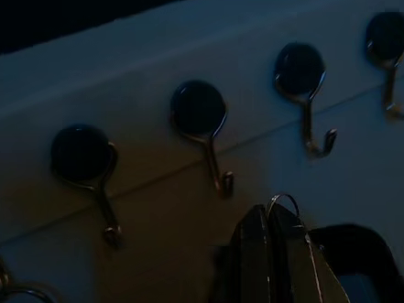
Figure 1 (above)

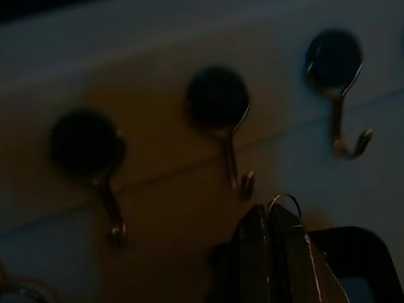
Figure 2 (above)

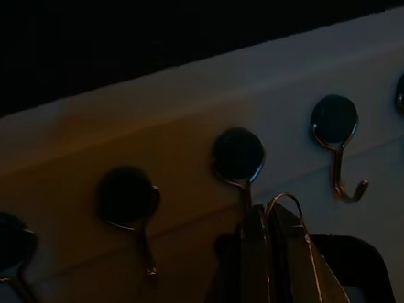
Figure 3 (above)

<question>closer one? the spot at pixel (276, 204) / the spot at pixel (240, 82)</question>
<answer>the spot at pixel (276, 204)</answer>
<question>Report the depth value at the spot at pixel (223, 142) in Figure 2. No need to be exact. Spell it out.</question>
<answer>eleven centimetres</answer>
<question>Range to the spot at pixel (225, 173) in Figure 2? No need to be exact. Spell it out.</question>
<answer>eleven centimetres</answer>
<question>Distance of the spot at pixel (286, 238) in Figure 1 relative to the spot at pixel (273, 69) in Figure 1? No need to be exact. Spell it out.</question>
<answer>seven centimetres</answer>
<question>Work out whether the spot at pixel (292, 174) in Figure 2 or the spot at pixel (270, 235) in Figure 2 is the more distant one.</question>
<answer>the spot at pixel (292, 174) in Figure 2</answer>
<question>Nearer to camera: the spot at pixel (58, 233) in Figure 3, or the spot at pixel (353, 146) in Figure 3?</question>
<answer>the spot at pixel (58, 233) in Figure 3</answer>
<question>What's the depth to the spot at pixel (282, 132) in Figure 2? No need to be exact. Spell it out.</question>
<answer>twelve centimetres</answer>
